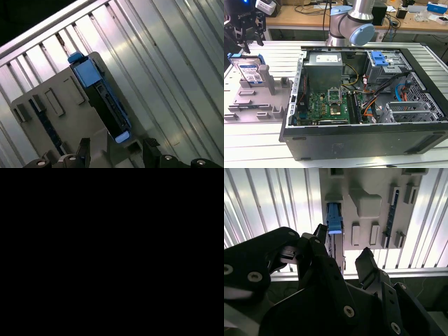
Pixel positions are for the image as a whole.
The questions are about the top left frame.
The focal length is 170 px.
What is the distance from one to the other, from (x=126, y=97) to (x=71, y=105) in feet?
0.364

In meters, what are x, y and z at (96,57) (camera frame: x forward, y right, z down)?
(0.344, -0.032, -0.054)

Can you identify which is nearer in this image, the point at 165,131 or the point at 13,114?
the point at 13,114

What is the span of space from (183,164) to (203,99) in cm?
27.8

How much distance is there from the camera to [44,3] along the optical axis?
114.4cm

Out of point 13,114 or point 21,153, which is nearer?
point 13,114

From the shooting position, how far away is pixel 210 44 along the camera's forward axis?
35.4 cm

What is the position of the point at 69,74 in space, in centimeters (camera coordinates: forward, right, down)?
(34.2, -8.5, -1.9)

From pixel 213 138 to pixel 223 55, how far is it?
171mm

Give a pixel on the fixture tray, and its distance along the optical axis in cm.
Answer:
[69,115], 34.3 cm

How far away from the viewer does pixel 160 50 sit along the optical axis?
1.158 ft

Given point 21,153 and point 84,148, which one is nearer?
point 84,148

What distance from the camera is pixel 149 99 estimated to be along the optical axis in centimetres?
35.3

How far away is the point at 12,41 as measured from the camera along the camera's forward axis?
1.133 ft

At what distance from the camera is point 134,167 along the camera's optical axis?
14.06 inches

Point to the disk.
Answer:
(103,98)

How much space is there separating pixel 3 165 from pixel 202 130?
42.1 cm

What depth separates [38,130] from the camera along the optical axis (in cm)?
34.4

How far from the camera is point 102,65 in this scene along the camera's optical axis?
34.7 centimetres
